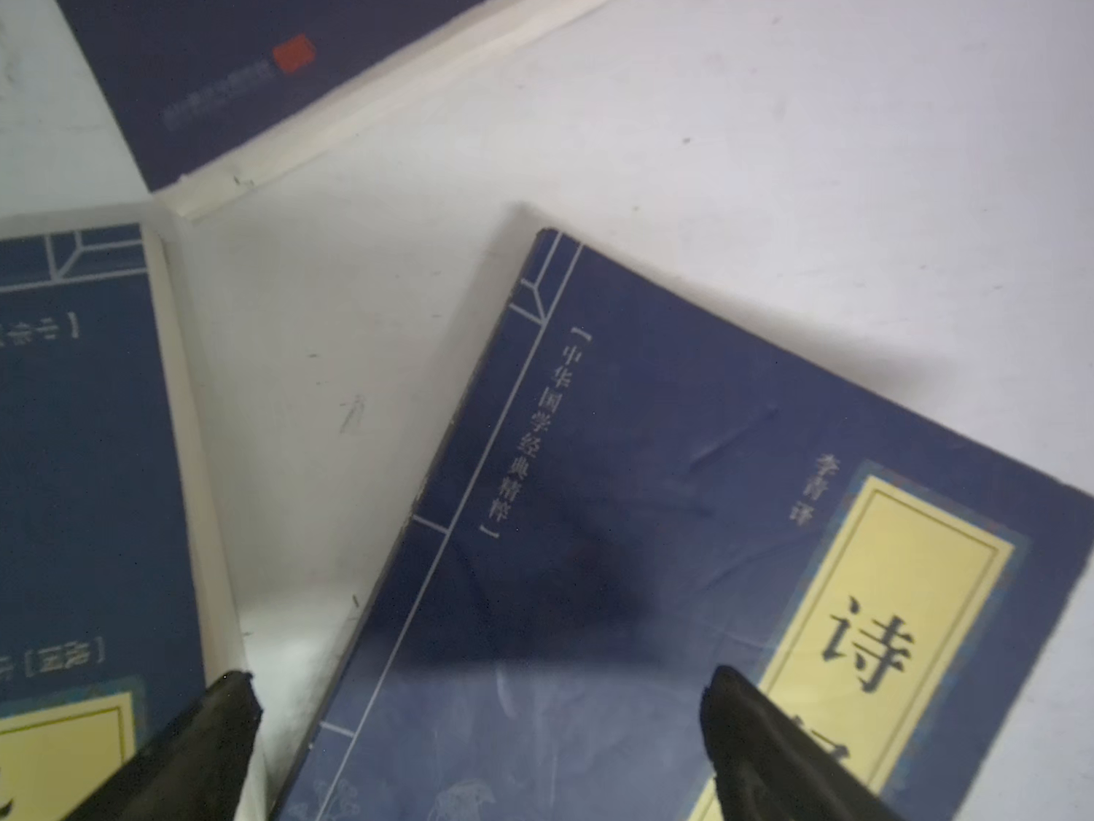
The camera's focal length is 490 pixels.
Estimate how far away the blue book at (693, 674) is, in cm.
10.5
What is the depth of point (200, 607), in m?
0.104
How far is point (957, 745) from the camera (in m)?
0.105
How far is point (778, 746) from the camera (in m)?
0.073
